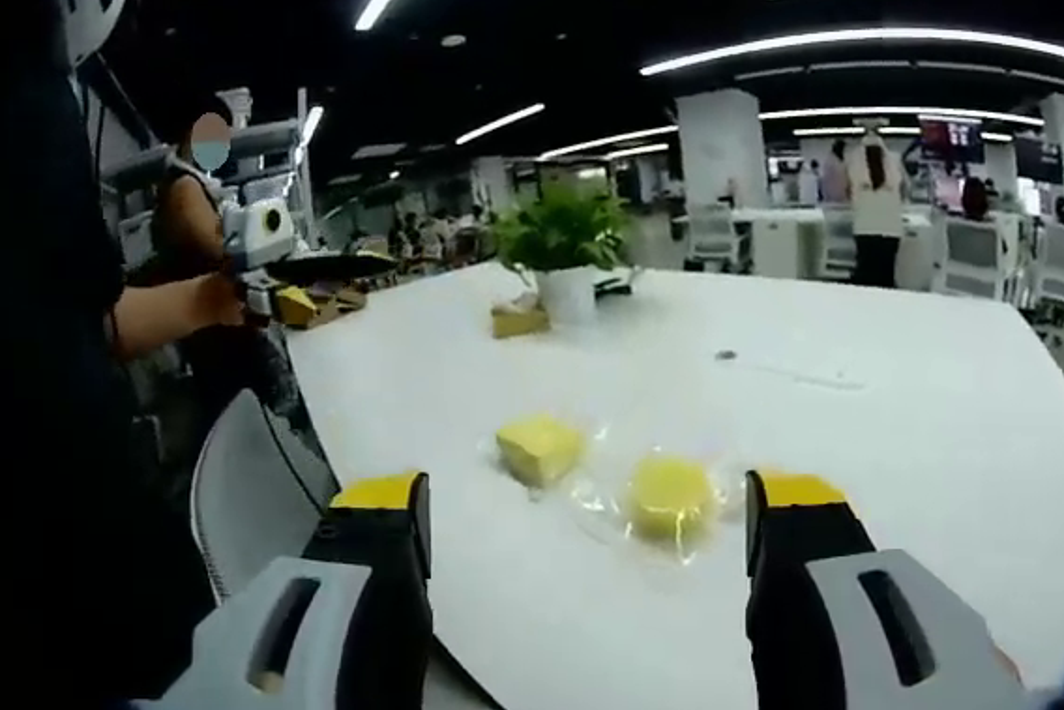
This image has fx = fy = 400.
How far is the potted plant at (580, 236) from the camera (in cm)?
95.1
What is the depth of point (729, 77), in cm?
453.1
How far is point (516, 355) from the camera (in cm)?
78.7
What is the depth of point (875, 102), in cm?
423.4
